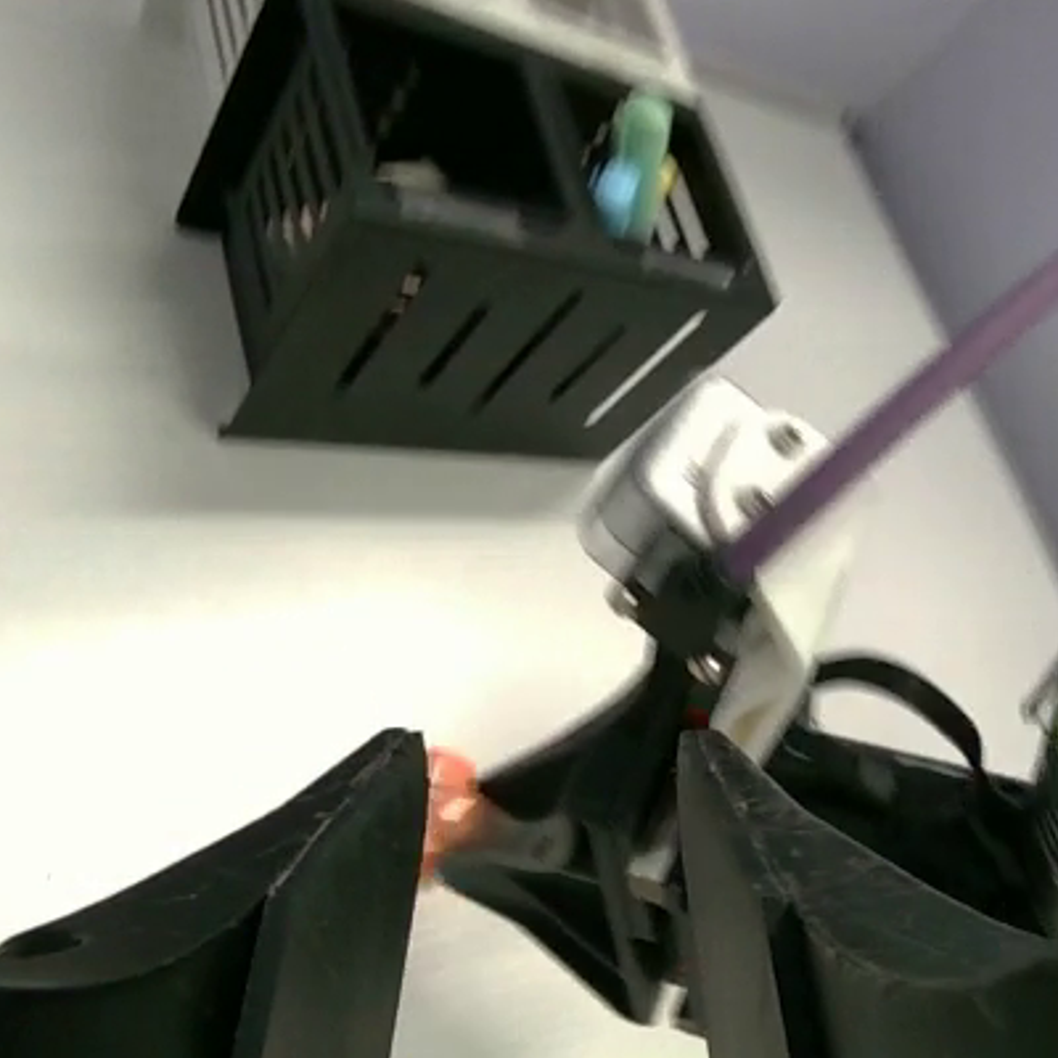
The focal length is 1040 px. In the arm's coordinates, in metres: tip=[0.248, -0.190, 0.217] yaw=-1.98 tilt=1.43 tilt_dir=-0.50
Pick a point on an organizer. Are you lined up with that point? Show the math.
Organizer: at (432, 286)
Where the gripper would land if it went straight down: (172, 987)
Offset right in the image ≈ 0.017 m
Offset up in the image ≈ 0.206 m
Image right, in the arm's axes = (cos(yaw), sin(yaw)) = (cos(-1.98), sin(-1.98)) = (-0.398, -0.917)
Image up, in the arm's axes = (-sin(yaw), cos(yaw)) = (0.917, -0.398)
Move = offset right * image right + offset up * image up = 0.017 * (-0.398, -0.917) + 0.206 * (0.917, -0.398) = (0.182, -0.098) m
Goal = tip + move = (0.248, -0.190) + (0.182, -0.098) = (0.430, -0.288) m
Distance to move = sqrt(0.182^2 + (-0.098)^2) = 0.207 m
Lined up (within 0.02 m)? 0.207 >= 0.02, so no
